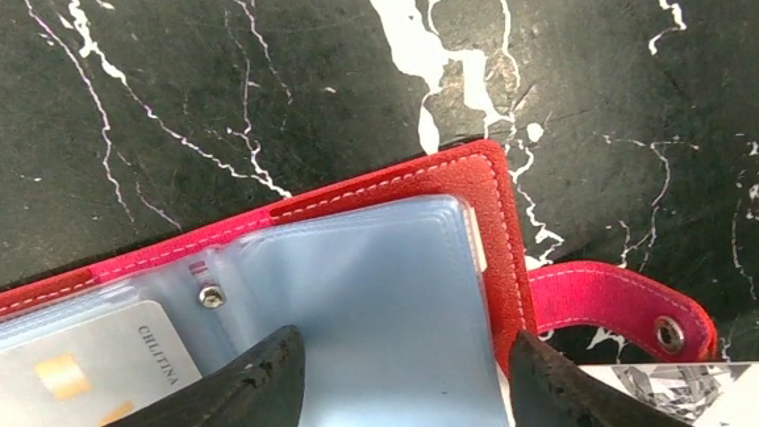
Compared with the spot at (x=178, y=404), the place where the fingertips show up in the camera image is higher.
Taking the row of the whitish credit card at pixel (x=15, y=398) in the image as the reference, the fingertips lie above it.
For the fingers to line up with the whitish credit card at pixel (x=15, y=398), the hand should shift 9.5 centimetres to the left.
